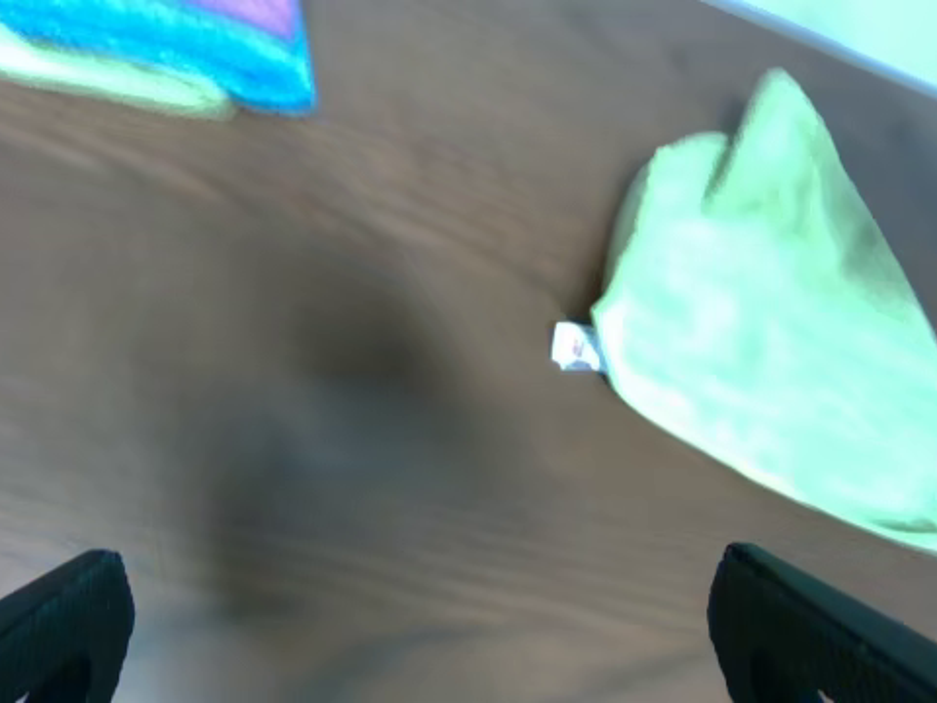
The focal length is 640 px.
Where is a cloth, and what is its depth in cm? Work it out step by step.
Position in the image: (770, 344)
Edge pixels: (662, 149), (864, 528)
Apparent size = sqrt((864 - 662)**2 + (528 - 149)**2) = 429 px
Actual size ~ 26.4 cm
Depth = focal length * actual size / apparent size = 640 * 26.4 / 429 = 39.4 cm
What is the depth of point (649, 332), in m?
0.38
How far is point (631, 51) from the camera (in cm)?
47.7
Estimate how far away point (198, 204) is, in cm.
31.3
